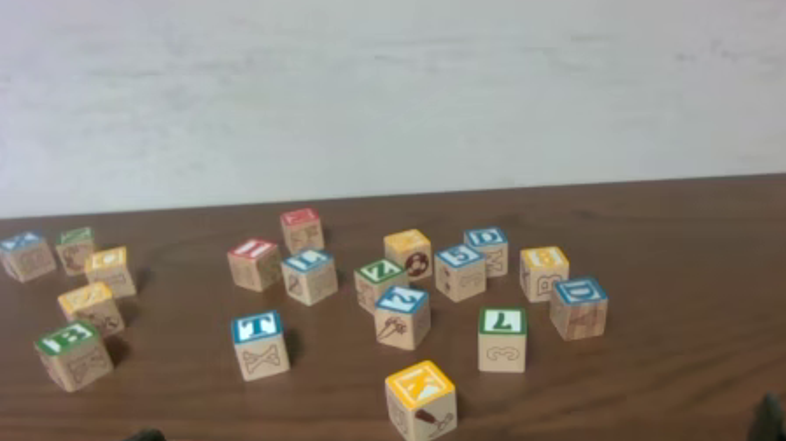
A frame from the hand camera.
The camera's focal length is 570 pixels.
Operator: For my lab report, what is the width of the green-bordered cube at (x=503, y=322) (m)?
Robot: Just about 0.029 m.
